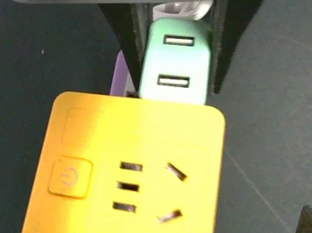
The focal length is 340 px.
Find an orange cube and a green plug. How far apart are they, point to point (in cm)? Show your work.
Orange cube: pixel (131, 196), depth: about 10.3 cm
Green plug: pixel (177, 61), depth: about 13.4 cm
Offset in the image plane: about 4.9 cm
Depth offset = 13.4 - 10.3 = 3.1 cm
Distance = sqrt(offset in the image plane^2 + depth offset^2) = sqrt(4.9^2 + 3.1^2) = 5.8 cm
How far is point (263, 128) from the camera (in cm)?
19.6
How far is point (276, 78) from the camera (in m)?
0.205
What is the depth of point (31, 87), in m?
0.221
